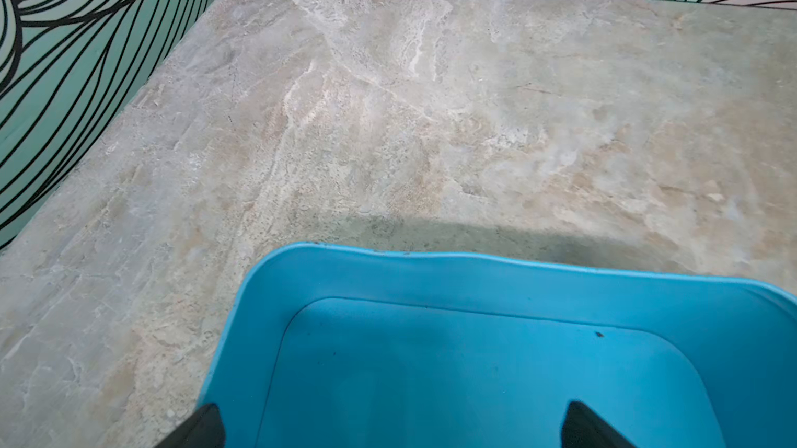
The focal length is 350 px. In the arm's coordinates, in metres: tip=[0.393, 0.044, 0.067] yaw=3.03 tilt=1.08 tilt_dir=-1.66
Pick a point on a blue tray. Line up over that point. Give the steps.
Blue tray: pixel (400, 370)
Where the gripper would land: (394, 441)
Error right in the picture ≈ 0.003 m
Error up in the picture ≈ 0.025 m
Picture right, in the arm's axes = (cos(yaw), sin(yaw)) = (cos(3.03), sin(3.03)) = (-0.994, 0.111)
Picture up, in the arm's axes = (-sin(yaw), cos(yaw)) = (-0.111, -0.994)
Move = error right * picture right + error up * picture up = 0.003 * (-0.994, 0.111) + 0.025 * (-0.111, -0.994) = (-0.006, -0.025) m
Target = tip + move = (0.393, 0.044) + (-0.006, -0.025) = (0.387, 0.019) m
Length of the move = sqrt((-0.006)^2 + (-0.025)^2) = 0.026 m
Lined up to begin with (within 0.02 m)? 0.026 >= 0.02, so no
